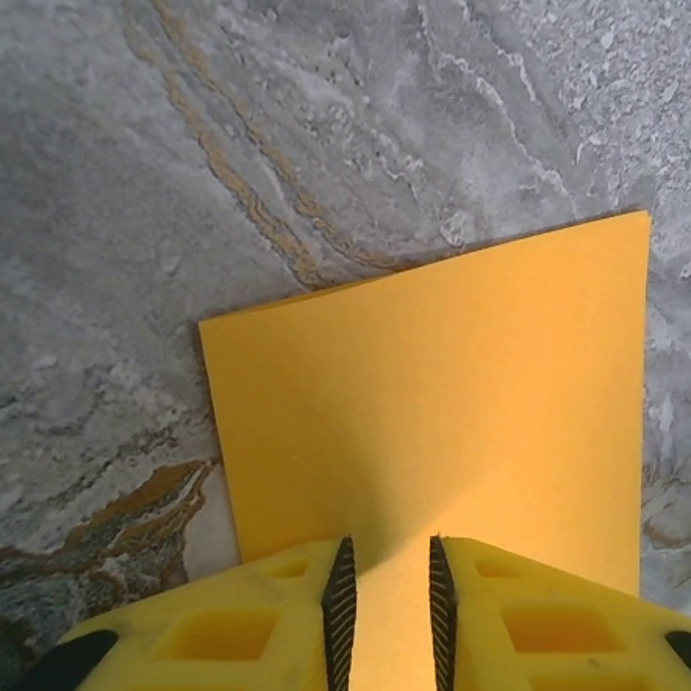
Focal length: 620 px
Operator: In this wrist-cam shot, is the orange-yellow paper located at (458, 394) right of the fingers?
Robot: yes
